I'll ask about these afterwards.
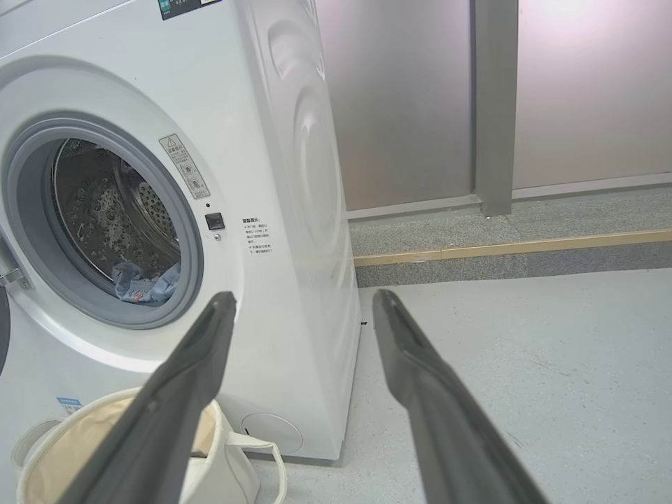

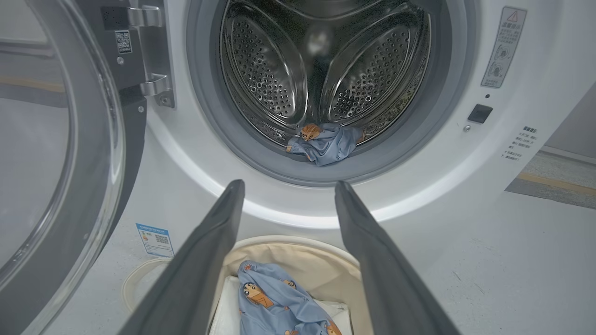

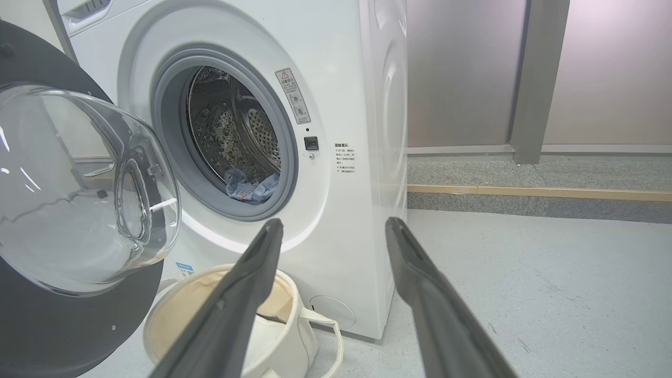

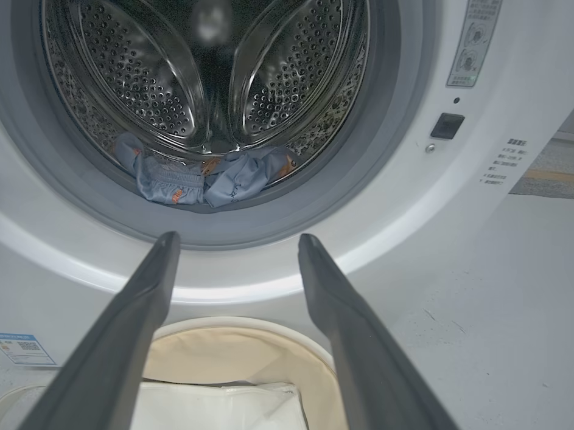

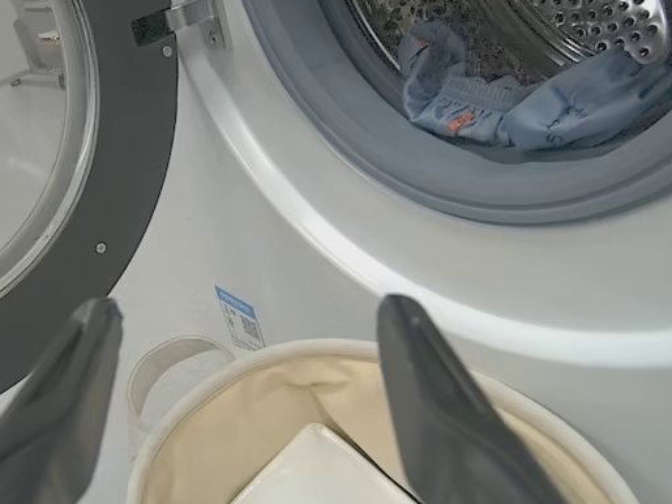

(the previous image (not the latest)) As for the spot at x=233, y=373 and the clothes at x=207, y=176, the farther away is the spot at x=233, y=373.
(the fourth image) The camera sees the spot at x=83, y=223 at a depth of 0.28 m.
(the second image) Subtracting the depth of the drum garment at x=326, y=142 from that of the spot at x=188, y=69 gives -0.12 m.
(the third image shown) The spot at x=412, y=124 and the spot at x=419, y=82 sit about 0.19 m from each other.
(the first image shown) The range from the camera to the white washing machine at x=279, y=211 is 0.41 m.
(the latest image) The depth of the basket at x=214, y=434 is 0.46 m.
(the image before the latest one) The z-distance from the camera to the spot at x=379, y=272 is 0.38 m.
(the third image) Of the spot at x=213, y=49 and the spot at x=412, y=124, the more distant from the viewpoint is the spot at x=412, y=124.
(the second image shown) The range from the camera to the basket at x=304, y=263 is 0.42 m.
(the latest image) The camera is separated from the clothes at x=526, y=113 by 0.41 m.
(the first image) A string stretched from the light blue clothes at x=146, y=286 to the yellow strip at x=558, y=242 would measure 1.07 m.
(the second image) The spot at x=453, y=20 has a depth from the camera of 0.22 m.
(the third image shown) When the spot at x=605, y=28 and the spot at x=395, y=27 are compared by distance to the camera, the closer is the spot at x=395, y=27.
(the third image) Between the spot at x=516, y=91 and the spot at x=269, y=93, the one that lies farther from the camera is the spot at x=516, y=91.
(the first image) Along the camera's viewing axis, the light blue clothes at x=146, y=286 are 0.61 m out.
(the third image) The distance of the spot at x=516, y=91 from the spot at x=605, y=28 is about 0.33 m.
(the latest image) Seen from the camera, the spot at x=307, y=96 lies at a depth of 0.44 m.
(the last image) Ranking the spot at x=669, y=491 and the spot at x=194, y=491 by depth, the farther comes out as the spot at x=194, y=491.
